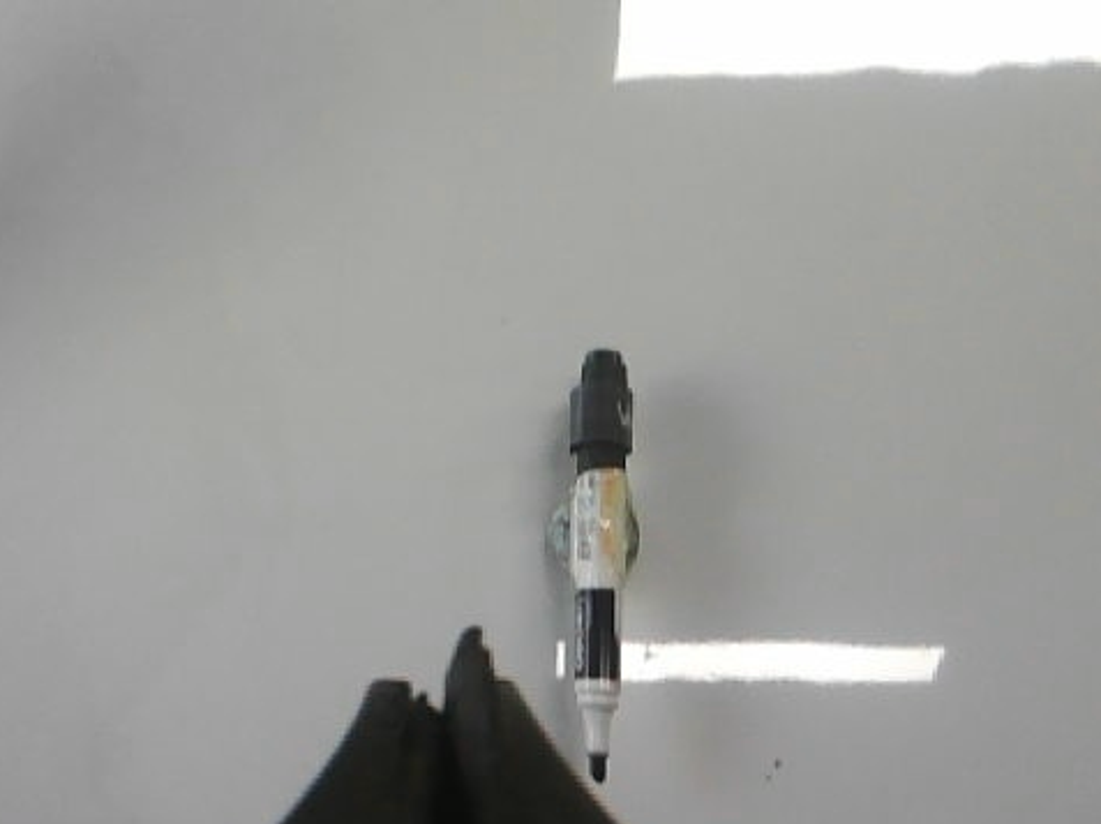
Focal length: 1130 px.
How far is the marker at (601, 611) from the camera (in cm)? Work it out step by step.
Actual size ≈ 13.6 cm
Edges: (601, 351), (601, 781)
Size in the image = 781 - 351 = 430 px
Depth = focal length * actual size / size in the image = 1130 * 13.6 / 430 = 35.7 cm
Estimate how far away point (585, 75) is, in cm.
41.9
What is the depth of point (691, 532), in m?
0.384
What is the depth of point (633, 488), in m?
0.388
